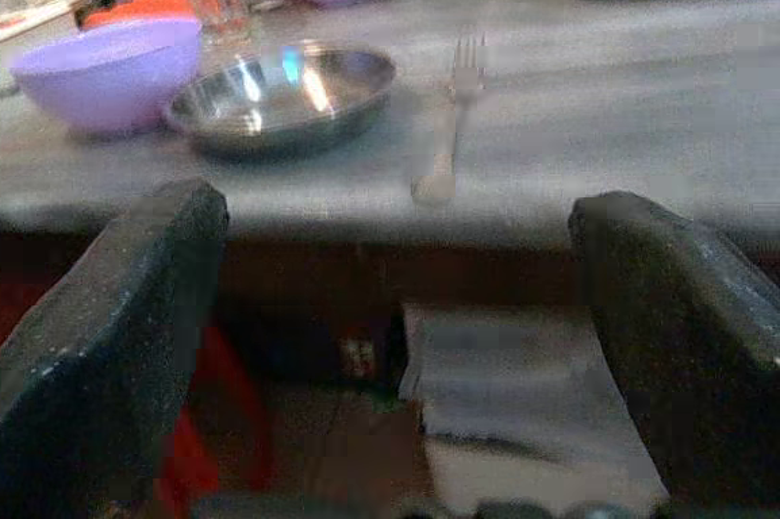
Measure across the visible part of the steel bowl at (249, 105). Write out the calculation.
True size ≈ 14.2 cm
Edge pixels: (170, 120), (392, 80)
Size in the image = √((392 − 170)² + (120 − 80)²) = 226 px
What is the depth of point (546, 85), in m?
0.362
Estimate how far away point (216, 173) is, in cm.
31.9
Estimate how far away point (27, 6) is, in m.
1.020
